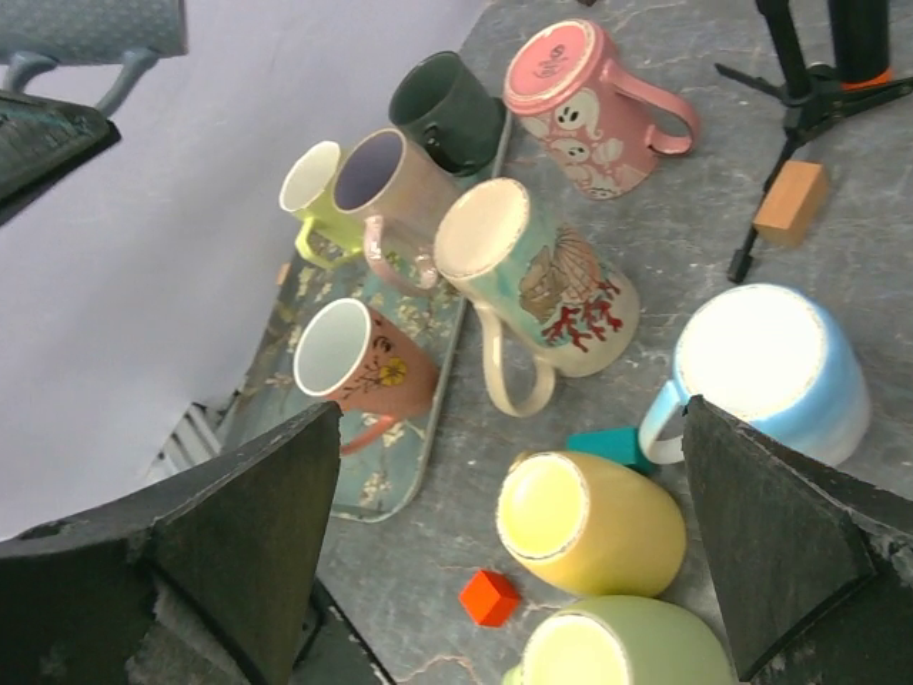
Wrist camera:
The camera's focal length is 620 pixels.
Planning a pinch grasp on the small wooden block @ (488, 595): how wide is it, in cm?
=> About 3.3 cm across.
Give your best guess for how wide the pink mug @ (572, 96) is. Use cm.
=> The pink mug @ (572, 96): about 8.2 cm.
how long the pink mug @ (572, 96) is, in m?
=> Around 0.137 m long.
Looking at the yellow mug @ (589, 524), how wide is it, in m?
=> Somewhere near 0.070 m.
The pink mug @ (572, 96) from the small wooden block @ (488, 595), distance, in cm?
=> 34.5 cm
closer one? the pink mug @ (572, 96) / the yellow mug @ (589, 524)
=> The yellow mug is in front.
